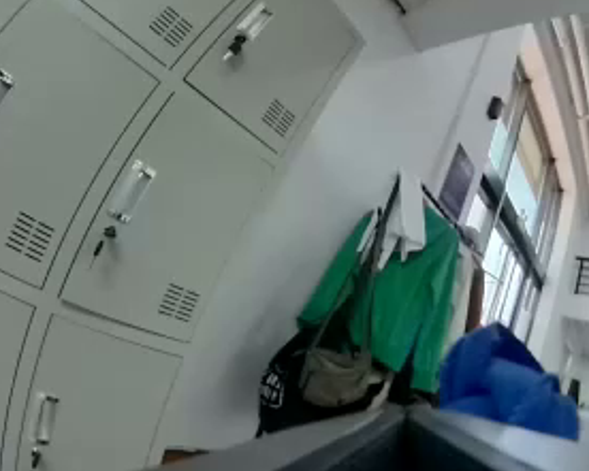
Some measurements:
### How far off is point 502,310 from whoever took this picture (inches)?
127.8in.

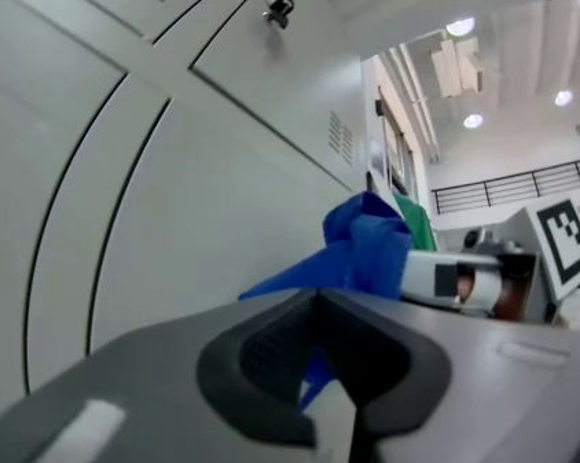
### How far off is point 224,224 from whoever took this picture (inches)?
5.5in.

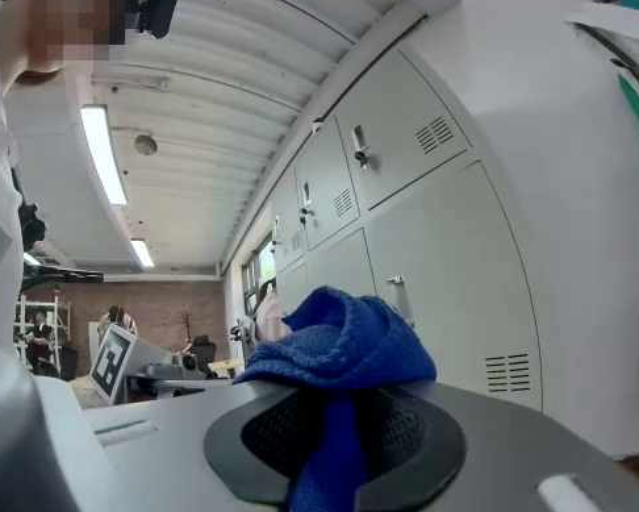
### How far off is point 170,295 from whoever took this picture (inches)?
162.4in.

